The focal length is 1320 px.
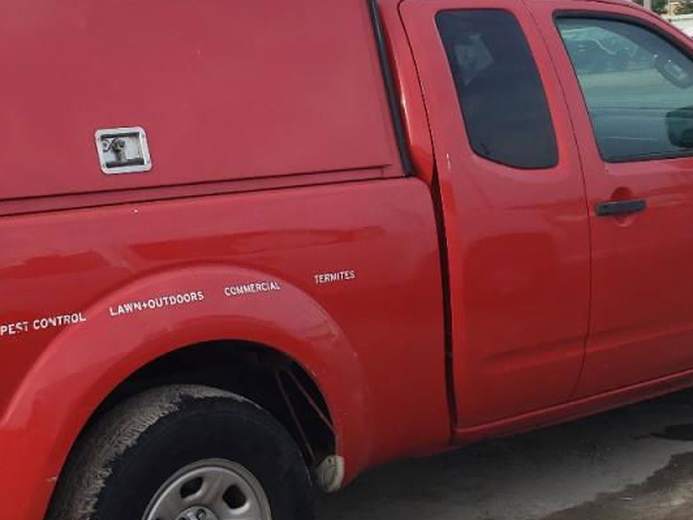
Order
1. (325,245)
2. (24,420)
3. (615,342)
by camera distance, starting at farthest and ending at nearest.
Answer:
(615,342) → (325,245) → (24,420)

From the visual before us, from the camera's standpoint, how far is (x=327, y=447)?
4.14 metres

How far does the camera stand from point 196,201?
3641 mm

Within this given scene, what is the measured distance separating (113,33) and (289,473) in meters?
1.35

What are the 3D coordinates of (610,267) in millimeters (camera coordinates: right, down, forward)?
(920, 27, 4767)

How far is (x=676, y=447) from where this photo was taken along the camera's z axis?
574 cm

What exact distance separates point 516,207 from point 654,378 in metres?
1.12

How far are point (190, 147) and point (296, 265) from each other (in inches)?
18.2

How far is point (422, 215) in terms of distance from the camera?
417 centimetres

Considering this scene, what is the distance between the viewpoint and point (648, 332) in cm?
501

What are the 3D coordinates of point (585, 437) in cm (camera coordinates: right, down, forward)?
(103, 77, 589)

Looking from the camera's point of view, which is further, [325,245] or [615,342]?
[615,342]

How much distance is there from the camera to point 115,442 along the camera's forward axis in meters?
3.43

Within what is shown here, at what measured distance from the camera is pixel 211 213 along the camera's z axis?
365cm

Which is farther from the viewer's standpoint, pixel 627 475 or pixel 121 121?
pixel 627 475

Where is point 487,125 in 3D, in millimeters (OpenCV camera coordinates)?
(467, -448, 4473)

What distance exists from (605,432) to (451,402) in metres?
1.78

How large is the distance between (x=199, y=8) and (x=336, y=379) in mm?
1165

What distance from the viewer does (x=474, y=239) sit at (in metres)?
4.31

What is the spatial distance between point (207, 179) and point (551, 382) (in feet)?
5.31

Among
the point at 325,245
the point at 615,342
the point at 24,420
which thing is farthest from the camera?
the point at 615,342

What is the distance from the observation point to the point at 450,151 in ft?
14.1

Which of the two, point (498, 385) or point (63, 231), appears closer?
point (63, 231)
